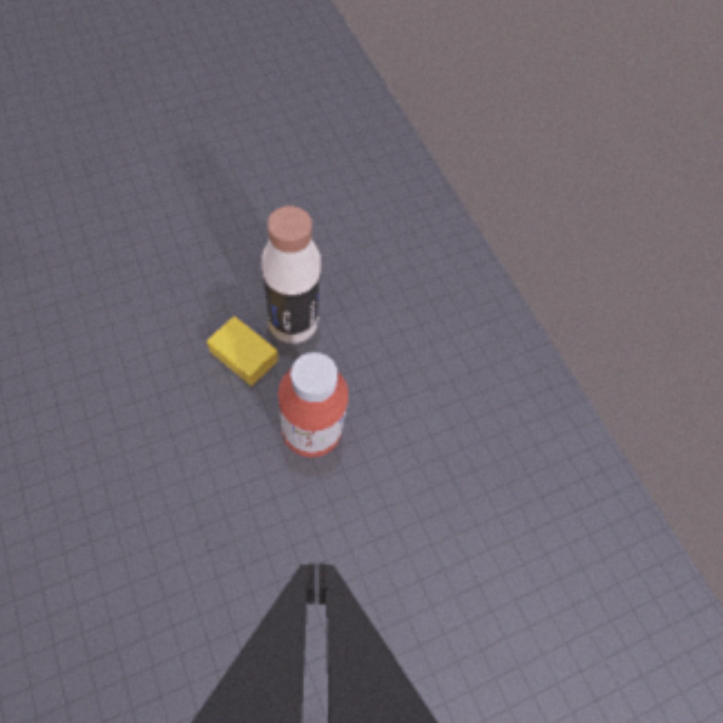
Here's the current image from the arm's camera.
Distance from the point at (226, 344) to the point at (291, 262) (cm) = 10.5
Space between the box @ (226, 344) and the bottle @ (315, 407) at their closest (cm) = 3.9
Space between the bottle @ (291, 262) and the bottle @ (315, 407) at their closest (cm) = 5.8
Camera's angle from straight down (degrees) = 28
